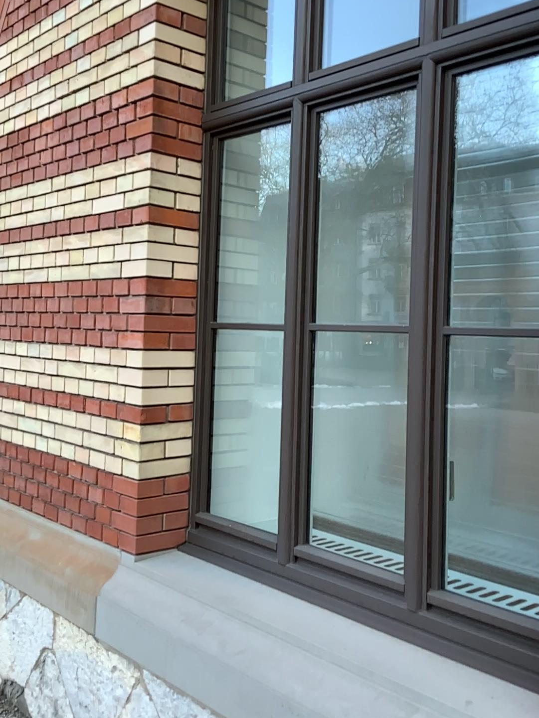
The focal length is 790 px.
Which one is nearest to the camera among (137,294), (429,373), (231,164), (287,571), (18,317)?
(429,373)

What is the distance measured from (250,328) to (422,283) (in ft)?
4.06

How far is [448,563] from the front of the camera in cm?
269

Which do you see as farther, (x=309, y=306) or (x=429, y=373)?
(x=309, y=306)

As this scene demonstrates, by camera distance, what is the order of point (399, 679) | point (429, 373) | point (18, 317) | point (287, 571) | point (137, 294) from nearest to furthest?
1. point (399, 679)
2. point (429, 373)
3. point (287, 571)
4. point (137, 294)
5. point (18, 317)

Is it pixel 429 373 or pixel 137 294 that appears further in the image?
pixel 137 294

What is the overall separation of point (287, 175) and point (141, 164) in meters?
0.70

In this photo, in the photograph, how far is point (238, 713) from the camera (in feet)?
7.95

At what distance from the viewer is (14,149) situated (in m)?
4.06

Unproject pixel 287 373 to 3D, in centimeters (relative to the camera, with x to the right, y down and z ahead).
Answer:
(6, 5, 276)

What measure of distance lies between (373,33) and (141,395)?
1.87 metres

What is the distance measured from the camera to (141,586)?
2925 mm

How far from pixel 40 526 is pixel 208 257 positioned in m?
1.45

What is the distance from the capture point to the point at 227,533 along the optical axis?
3.12m

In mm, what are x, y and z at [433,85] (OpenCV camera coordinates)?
(486, -811, 2289)

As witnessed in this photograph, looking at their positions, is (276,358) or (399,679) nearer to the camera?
(399,679)

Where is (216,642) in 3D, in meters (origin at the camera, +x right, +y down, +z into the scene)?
(-0.17, 0.89, 2.56)

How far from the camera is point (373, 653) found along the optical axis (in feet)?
7.26

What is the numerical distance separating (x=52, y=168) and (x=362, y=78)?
1.78m

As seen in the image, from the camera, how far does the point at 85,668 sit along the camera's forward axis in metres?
3.20

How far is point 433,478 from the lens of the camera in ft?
7.65

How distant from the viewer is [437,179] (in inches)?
89.6

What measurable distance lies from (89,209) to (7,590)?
179cm
